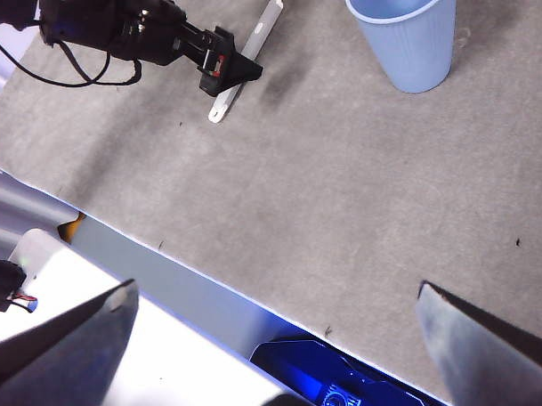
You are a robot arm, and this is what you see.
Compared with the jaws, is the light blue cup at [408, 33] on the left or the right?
Right, I think.

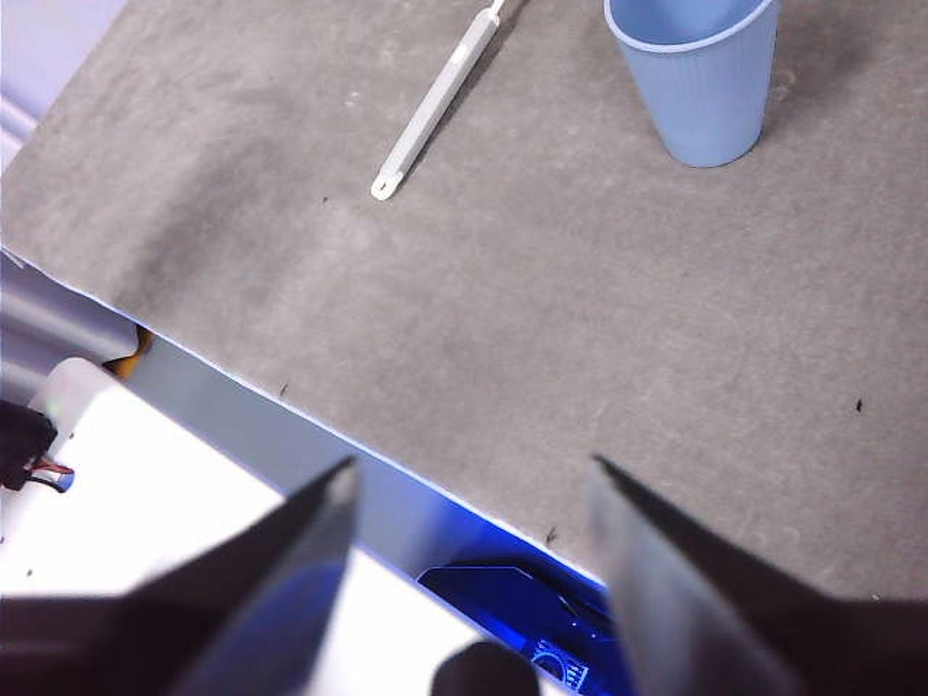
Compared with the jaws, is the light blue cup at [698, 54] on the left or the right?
Right, I think.

